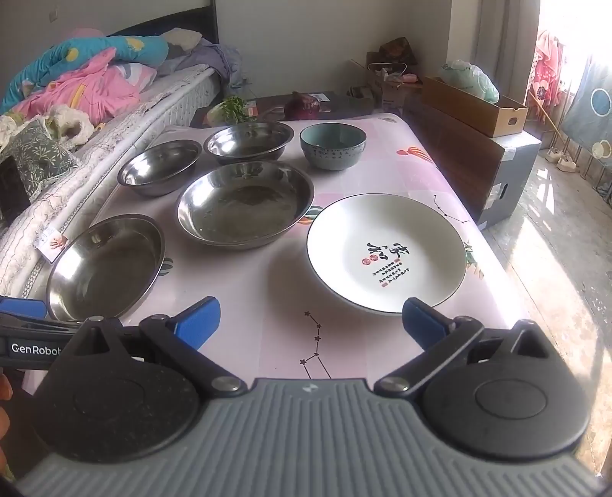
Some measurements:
Pixel (481, 49) is farther from the camera than pixel (404, 370) by 42 inches.
Of pixel (336, 210) and pixel (224, 294), nearest the camera position is pixel (224, 294).
Looking at pixel (383, 26) and pixel (388, 239), the one further back is pixel (383, 26).
